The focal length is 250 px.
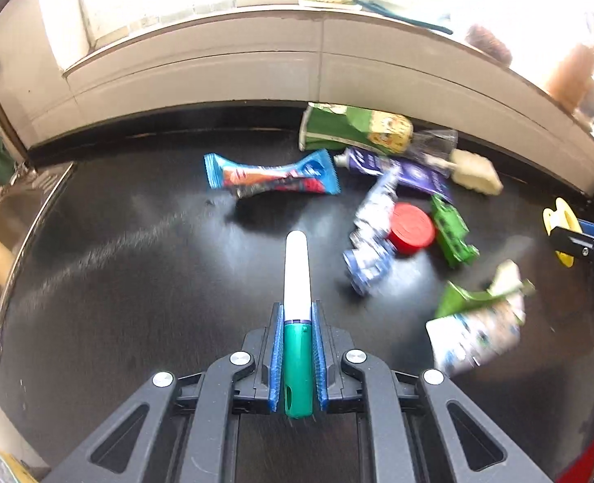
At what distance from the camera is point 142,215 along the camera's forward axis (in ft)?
0.80

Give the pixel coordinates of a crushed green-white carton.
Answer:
[476, 330]

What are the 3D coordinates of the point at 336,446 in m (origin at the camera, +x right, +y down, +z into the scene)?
(0.030, 0.150, 0.138)

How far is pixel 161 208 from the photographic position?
0.25 metres

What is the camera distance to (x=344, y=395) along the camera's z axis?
0.213 feet

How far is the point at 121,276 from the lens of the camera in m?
0.20

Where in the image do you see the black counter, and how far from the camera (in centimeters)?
(129, 292), 19.7 centimeters

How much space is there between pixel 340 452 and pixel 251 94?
0.40m

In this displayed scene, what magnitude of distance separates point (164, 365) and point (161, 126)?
34.3 centimetres

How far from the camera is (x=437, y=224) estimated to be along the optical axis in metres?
0.22

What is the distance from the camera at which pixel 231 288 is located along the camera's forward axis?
204 mm

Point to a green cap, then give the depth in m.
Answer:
[298, 370], 0.101 m

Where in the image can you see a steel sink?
(3, 227)

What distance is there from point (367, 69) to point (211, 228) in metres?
0.26

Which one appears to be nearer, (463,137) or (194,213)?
(194,213)

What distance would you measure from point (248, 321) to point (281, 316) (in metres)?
0.09

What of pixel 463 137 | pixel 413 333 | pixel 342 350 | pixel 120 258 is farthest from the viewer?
pixel 463 137

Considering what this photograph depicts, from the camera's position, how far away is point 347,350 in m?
0.08

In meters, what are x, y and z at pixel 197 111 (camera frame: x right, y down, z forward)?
(-0.143, -0.189, 0.307)

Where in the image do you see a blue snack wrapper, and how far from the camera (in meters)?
(271, 174), 0.213 meters

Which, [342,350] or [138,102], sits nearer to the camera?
[342,350]

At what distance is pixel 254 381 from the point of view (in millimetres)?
71
